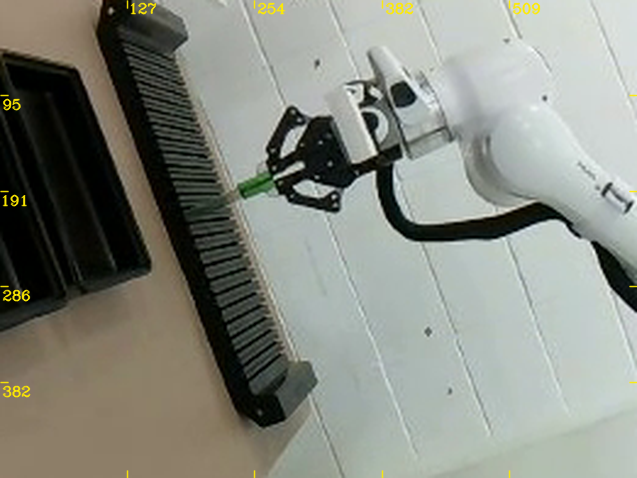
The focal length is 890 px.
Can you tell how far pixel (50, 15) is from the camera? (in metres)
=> roughly 0.778m
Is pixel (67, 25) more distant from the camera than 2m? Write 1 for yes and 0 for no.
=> 0
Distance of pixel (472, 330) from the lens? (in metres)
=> roughly 2.039m
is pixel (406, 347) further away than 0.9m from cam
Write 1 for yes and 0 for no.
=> 1
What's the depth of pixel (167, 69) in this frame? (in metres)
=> roughly 1.004m
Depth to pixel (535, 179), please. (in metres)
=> roughly 0.869m
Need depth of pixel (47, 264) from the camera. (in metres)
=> roughly 0.568m
